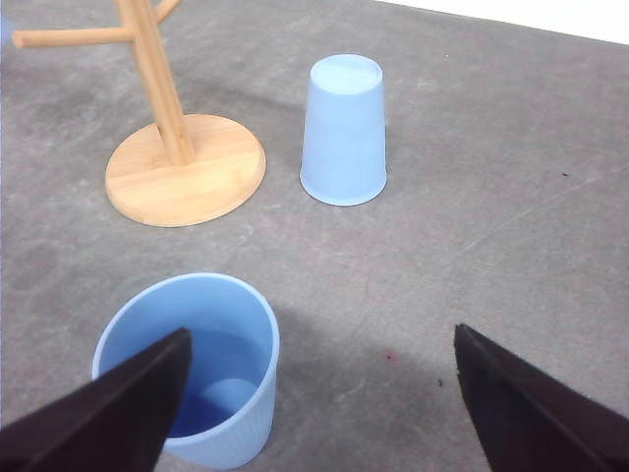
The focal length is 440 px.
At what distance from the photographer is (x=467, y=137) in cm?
46.4

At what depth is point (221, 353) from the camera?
278 mm

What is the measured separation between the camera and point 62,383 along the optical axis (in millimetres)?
302

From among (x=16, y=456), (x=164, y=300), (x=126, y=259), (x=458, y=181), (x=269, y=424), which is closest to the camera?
(x=16, y=456)

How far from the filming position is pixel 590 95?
1.670 ft

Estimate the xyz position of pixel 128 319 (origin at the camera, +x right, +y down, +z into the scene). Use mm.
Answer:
(-95, 41, 217)

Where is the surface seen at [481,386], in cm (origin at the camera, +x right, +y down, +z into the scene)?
(3.8, 3.7, 10.8)

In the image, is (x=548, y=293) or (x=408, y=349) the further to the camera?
(x=548, y=293)

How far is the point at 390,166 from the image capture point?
438mm

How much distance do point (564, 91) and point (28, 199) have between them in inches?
22.59

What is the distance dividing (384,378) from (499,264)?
0.454ft

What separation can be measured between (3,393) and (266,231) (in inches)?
8.56

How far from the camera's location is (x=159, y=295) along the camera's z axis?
22.6 cm

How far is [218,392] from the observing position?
0.295 metres

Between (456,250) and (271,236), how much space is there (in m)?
0.156

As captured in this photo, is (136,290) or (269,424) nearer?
(269,424)

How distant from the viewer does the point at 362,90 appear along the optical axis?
332 mm

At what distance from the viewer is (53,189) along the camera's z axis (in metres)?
0.422

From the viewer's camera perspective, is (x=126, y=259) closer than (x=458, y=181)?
Yes

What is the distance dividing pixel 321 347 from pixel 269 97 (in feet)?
1.032

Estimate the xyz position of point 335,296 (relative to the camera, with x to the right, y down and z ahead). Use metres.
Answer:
(0.010, 0.048, 0.344)

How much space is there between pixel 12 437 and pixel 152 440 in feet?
0.111

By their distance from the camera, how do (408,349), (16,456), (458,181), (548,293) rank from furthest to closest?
(458,181)
(548,293)
(408,349)
(16,456)
